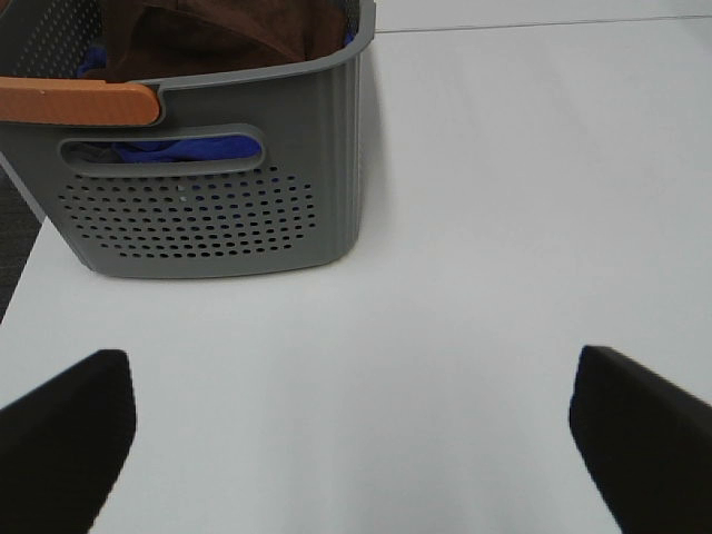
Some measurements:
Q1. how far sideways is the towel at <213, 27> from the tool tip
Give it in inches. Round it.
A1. 4 inches left.

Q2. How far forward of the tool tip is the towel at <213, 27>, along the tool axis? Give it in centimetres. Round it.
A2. Approx. 39 centimetres.

